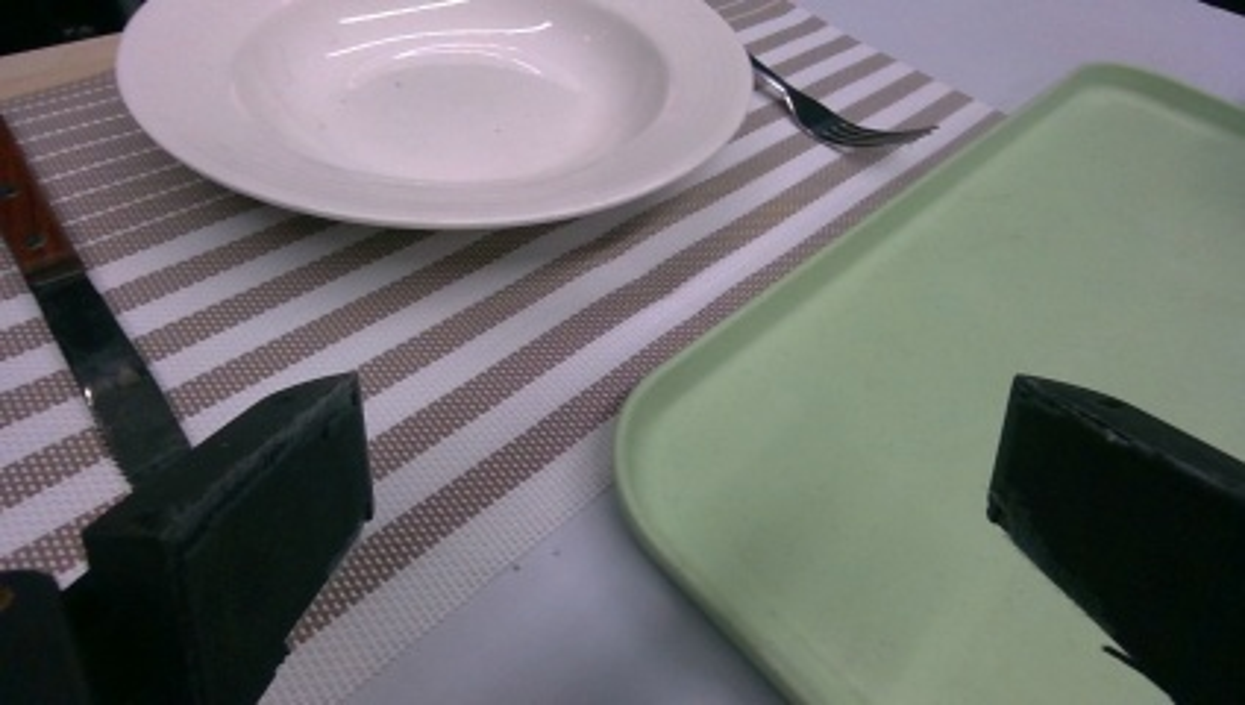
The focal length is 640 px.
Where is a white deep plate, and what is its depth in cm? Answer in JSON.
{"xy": [409, 113], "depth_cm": 24.1}
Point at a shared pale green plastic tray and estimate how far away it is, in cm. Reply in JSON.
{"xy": [1049, 265], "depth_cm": 23.4}
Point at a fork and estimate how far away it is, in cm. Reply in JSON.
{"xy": [817, 121], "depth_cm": 28.3}
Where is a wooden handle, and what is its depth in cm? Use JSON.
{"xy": [36, 242], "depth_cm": 17.7}
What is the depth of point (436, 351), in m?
0.181
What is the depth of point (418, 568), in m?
0.142
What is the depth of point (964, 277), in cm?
22.4
